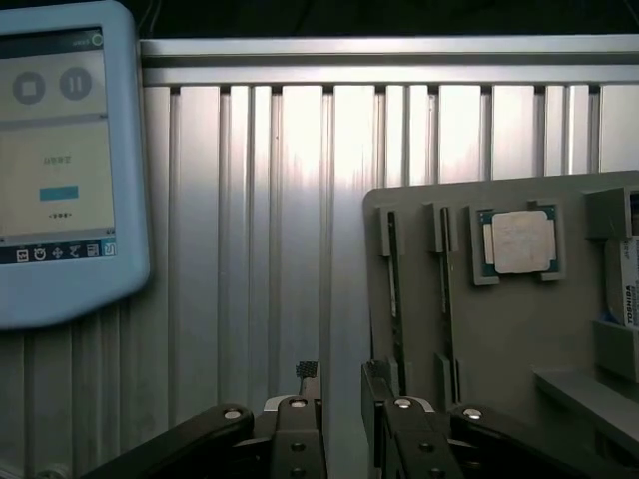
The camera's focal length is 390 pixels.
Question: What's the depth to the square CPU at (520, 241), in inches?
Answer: The depth is 10.7 inches.

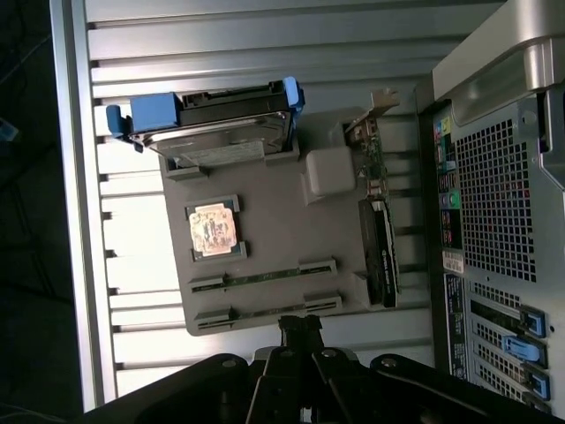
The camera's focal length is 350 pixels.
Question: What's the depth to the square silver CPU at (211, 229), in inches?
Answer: The depth is 13.4 inches.

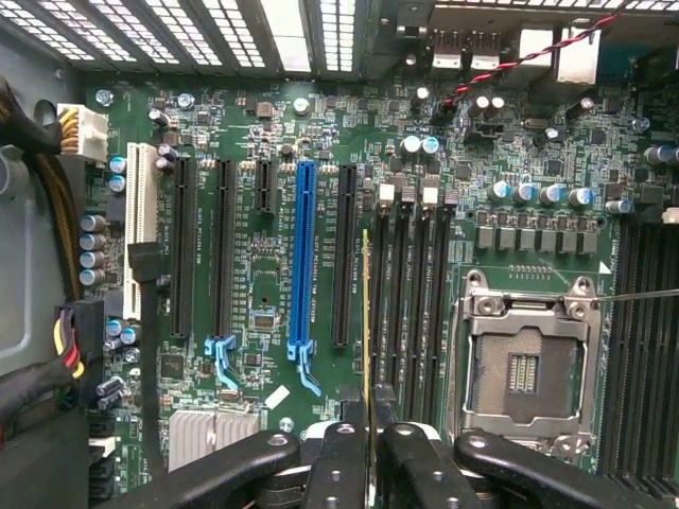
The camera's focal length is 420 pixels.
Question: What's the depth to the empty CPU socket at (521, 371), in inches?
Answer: The depth is 8.4 inches.

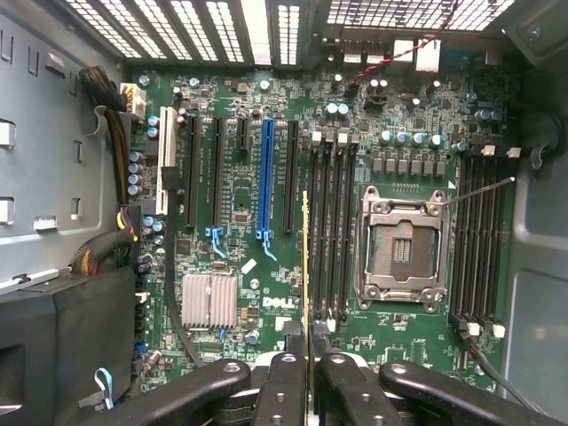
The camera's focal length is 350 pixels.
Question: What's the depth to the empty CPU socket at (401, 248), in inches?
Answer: The depth is 11.4 inches.

